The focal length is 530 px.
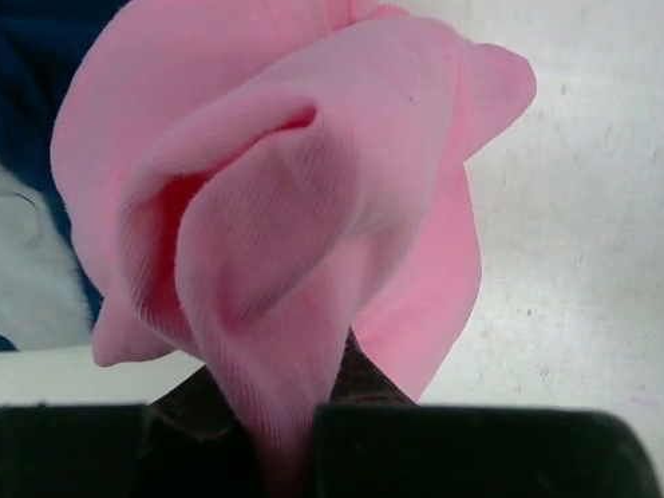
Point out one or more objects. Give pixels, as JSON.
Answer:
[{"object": "bunched plain pink cloth t-shirt", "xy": [308, 176]}]

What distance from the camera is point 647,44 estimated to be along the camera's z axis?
30.0cm

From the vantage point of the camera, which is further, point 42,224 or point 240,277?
point 42,224

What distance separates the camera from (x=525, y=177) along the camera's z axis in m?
0.321

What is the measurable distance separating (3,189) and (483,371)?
29.9cm

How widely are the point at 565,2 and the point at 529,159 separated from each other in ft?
0.290

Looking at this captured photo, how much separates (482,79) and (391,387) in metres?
0.156

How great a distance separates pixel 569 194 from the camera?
32.2 cm

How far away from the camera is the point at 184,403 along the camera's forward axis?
0.080 metres

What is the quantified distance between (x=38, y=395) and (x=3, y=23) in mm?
268

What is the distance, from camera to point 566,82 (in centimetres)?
30.7

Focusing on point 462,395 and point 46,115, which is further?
point 462,395

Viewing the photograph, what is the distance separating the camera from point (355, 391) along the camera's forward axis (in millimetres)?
86

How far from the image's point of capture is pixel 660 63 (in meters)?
0.302

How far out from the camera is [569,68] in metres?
0.305

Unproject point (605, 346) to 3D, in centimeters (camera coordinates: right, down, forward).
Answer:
(17.9, 6.4, 34.3)

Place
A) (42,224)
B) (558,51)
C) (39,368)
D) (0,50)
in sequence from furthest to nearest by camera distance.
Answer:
(39,368) > (558,51) > (42,224) > (0,50)

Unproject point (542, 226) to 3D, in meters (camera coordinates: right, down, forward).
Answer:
(0.131, -0.014, 0.327)
